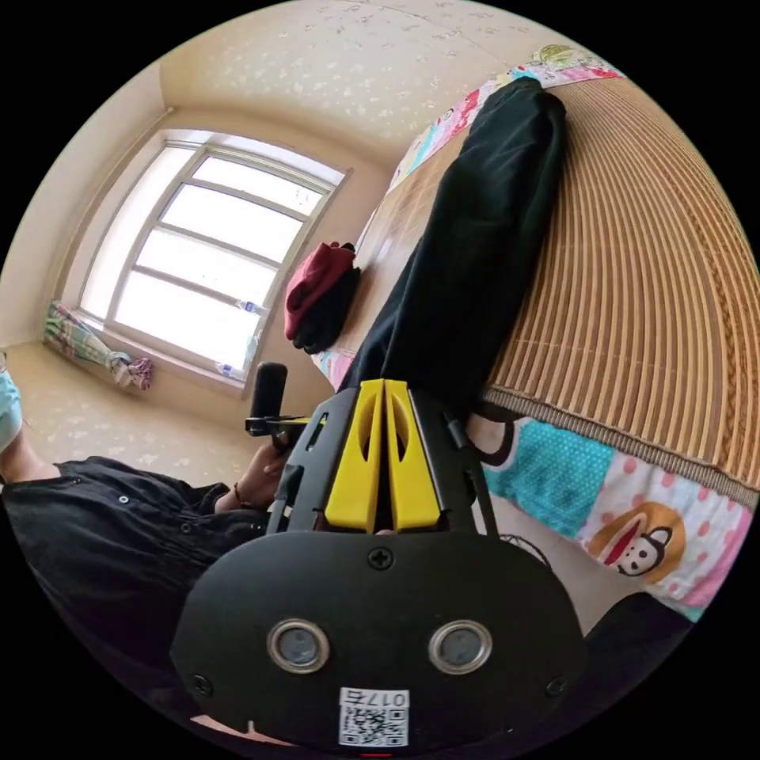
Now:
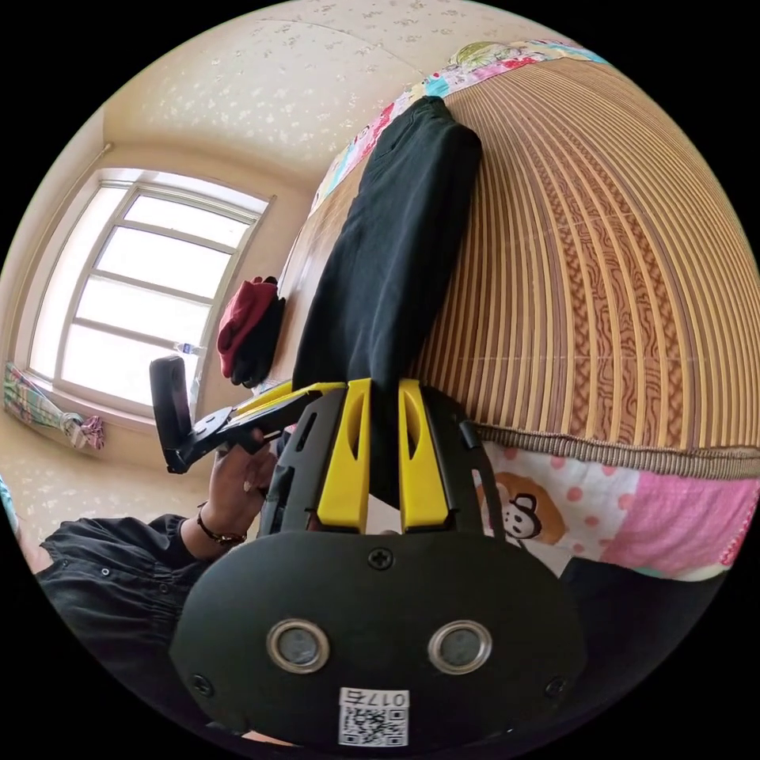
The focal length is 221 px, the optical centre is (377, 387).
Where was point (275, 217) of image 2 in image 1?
[351, 190]
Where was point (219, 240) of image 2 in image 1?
[292, 206]
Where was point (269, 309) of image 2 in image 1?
[343, 276]
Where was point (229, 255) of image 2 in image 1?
[301, 222]
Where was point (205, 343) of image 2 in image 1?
[268, 305]
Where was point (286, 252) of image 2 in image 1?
[361, 225]
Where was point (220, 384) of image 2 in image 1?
[278, 346]
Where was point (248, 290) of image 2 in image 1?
[324, 253]
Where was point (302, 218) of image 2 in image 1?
[379, 193]
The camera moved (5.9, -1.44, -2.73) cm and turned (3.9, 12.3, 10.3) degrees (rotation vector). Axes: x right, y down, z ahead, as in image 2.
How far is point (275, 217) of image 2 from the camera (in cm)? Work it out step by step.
Match in image 1: (351, 190)
Lens distortion: too large to triangulate
Depth by eye ≈ 135.2 cm
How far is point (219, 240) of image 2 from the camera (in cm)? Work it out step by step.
Match in image 1: (292, 206)
Lens distortion: too large to triangulate
Depth by eye ≈ 134.1 cm
